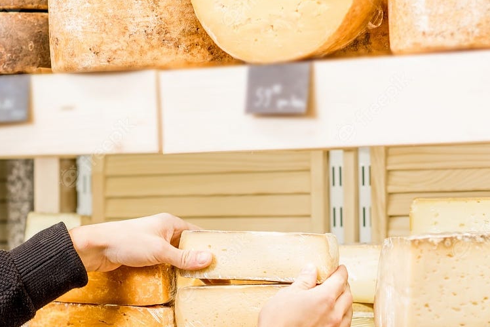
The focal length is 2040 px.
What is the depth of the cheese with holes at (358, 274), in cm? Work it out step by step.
Opposite edges: (359, 244), (359, 303)
True size ≈ 7.8 cm
Size in the image = 303 − 244 = 59 px
Depth = focal length × true size / size in the image = 2040 × 7.8 / 59 = 269.7 cm
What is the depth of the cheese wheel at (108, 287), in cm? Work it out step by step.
Opposite edges: (58, 297), (174, 293)
True size ≈ 14.6 cm
Size in the image = √((174 − 58)² + (297 − 293)²) = 116 px
Depth = focal length × true size / size in the image = 2040 × 14.6 / 116 = 256.8 cm
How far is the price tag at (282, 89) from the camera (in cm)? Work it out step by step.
Opposite edges: (246, 88), (310, 88)
True size ≈ 7.3 cm
Size in the image = 310 − 246 = 64 px
Depth = focal length × true size / size in the image = 2040 × 7.3 / 64 = 232.7 cm
